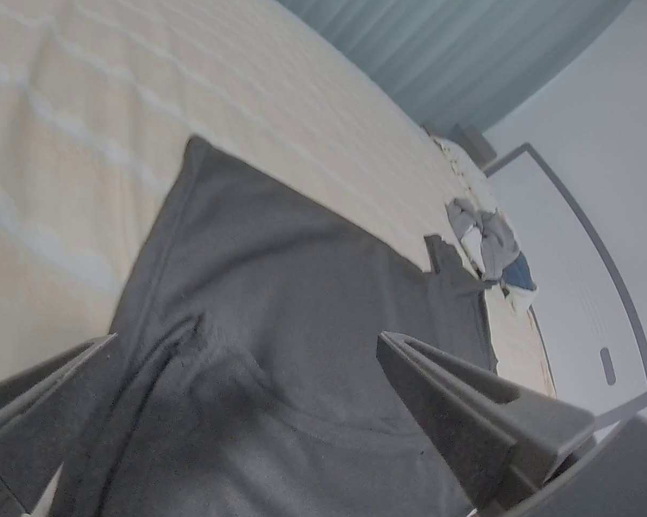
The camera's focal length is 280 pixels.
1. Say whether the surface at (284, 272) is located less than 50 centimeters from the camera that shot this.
Yes
